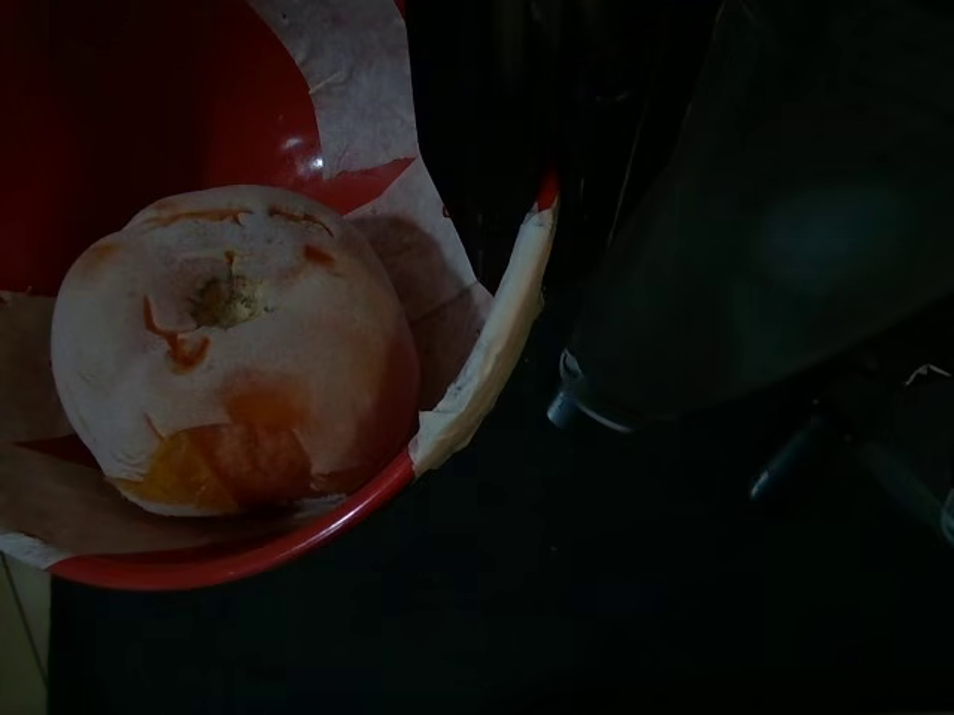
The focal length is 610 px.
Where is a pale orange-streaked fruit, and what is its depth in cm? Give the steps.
Position in the image: (233, 349)
Edges: (55, 382), (404, 318)
Size in pixels = √((404 − 55)² + (382 − 318)²) = 355 px
Actual size ≈ 6.0 cm
Depth = focal length × actual size / size in pixels = 610 × 6.0 / 355 = 10.3 cm
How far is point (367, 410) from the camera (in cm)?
9.8
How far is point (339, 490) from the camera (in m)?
0.10
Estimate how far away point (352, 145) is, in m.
0.14
